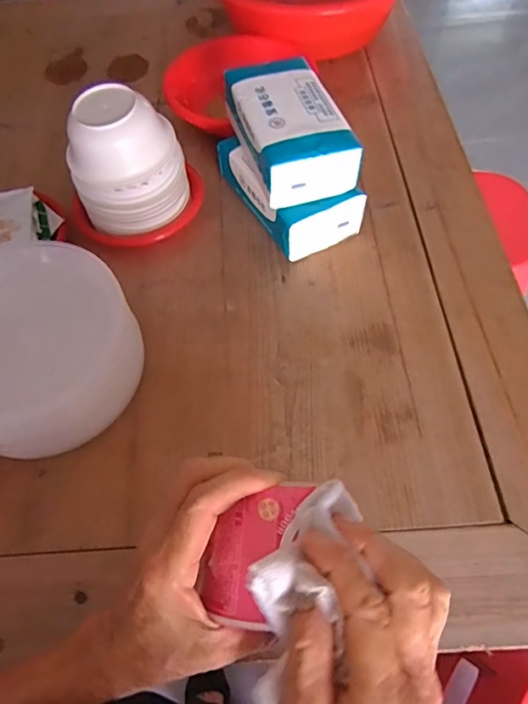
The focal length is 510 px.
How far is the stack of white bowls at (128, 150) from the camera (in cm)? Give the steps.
Edges: (126, 85), (126, 235)
True size ~ 15.5 cm
Size in pixels = 235 - 85 = 150 px
Depth = focal length * true size / size in pixels = 510 * 15.5 / 150 = 52.7 cm
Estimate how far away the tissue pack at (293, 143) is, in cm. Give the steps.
Edges: (260, 64), (324, 199)
True size ~ 15.2 cm
Size in pixels = sqrt((324 - 260)**2 + (199 - 64)**2) = 149 px
Depth = focal length * true size / size in pixels = 510 * 15.2 / 149 = 52.0 cm
